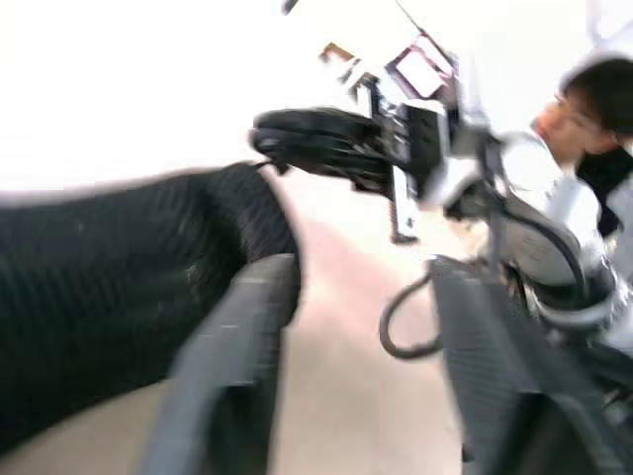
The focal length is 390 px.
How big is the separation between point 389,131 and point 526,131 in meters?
0.101

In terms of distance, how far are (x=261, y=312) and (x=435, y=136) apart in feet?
0.613

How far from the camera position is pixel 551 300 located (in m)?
0.321

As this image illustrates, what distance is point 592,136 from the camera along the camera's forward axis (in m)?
0.937

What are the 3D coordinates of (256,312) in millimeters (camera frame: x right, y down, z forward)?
(-11, 14, 73)

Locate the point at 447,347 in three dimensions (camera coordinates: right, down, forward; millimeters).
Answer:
(27, 23, 81)

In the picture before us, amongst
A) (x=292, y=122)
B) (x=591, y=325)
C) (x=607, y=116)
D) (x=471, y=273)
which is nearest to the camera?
(x=471, y=273)

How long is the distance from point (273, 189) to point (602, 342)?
0.299m

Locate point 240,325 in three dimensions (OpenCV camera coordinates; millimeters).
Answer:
(-14, 15, 70)

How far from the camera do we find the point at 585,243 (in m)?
0.277

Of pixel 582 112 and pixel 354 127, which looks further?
pixel 582 112

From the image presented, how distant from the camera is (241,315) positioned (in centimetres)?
7.2

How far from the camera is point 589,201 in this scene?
27.1 cm

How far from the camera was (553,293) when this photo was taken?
0.315 meters

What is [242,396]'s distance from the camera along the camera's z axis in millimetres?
60

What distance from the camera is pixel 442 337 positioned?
0.084m

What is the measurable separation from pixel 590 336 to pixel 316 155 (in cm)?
27.5

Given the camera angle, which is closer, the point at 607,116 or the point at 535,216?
the point at 535,216

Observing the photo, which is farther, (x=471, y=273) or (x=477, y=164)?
(x=477, y=164)

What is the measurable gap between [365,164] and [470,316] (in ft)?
0.489

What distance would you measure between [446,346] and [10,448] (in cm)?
13.3

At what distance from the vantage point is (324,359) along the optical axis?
0.237m

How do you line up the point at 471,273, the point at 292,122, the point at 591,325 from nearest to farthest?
the point at 471,273, the point at 292,122, the point at 591,325
